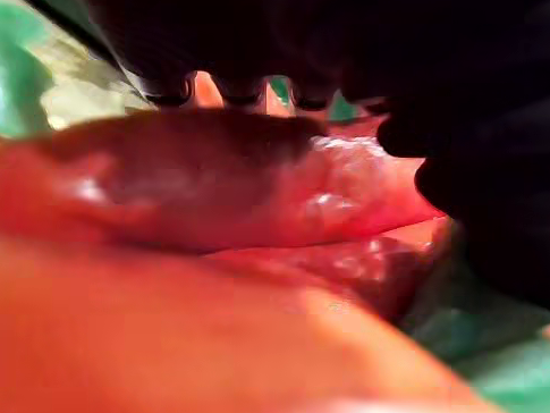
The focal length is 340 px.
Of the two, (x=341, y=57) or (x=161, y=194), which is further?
(x=161, y=194)

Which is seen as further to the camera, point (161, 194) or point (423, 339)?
point (161, 194)

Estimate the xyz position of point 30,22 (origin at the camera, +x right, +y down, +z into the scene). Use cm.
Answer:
(-5.6, -4.2, 9.1)

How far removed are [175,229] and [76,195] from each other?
3.1 centimetres

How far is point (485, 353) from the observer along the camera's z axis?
2.18 inches

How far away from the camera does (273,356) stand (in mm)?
83

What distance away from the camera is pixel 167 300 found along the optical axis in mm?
95

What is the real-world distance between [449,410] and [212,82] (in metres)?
0.119

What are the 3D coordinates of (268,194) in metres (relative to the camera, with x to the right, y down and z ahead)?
(-0.002, -0.004, 0.125)

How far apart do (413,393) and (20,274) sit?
10.4cm

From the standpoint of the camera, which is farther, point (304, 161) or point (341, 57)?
point (304, 161)

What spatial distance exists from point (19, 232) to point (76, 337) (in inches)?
1.74

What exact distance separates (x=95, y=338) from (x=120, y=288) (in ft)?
0.048

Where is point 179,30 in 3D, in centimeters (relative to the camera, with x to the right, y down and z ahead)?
(-2.4, -4.6, 9.8)

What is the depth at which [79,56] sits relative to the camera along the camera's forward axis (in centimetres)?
8.6

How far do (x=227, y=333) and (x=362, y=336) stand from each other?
3.6cm

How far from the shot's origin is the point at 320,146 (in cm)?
10.0

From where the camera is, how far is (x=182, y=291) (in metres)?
0.098

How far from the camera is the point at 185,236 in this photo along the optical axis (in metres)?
0.128

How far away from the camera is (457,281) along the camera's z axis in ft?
0.183

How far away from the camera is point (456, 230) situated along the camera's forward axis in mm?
58
